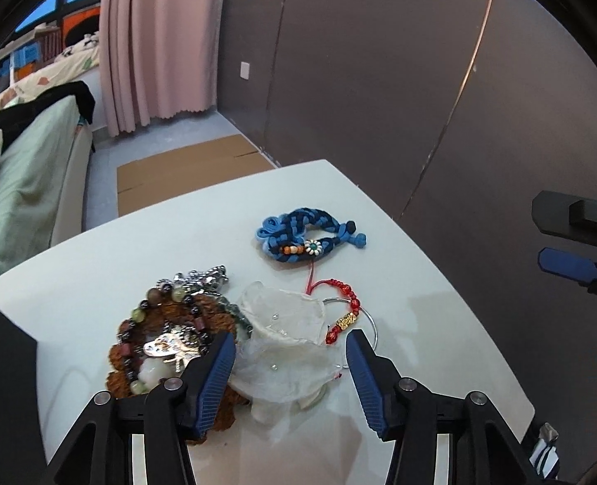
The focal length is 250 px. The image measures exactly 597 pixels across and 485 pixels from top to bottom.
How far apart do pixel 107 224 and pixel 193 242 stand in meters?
0.099

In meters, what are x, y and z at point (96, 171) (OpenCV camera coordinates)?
(-1.015, -0.400, 0.961)

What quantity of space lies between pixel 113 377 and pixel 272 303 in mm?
109

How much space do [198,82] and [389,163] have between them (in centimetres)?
126.6

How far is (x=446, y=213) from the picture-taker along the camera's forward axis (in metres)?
0.520

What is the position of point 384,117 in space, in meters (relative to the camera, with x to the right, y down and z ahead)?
(0.222, -0.327, 0.575)

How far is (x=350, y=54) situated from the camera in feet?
1.860

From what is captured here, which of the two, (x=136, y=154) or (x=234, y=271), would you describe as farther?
(x=136, y=154)

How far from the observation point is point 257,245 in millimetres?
201

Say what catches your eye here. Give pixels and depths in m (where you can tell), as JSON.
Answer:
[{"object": "white table", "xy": [81, 296], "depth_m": 0.141}, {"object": "crumpled clear plastic bag", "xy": [287, 341]}, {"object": "blue braided bracelet", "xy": [308, 234]}, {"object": "silver pendant", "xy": [171, 333], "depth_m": 0.125}, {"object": "gold charm", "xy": [347, 318], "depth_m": 0.163}, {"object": "silver bangle", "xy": [374, 329]}]

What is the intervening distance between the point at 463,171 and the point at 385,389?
21.32 inches

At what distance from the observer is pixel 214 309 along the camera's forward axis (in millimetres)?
139

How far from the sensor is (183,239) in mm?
194

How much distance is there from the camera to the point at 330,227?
0.220 m

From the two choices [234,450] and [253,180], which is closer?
[234,450]

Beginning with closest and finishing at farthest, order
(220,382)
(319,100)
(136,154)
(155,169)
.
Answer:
1. (220,382)
2. (319,100)
3. (155,169)
4. (136,154)

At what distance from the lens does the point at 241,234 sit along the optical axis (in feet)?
0.678

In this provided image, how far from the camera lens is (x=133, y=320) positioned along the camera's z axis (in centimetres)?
11.9
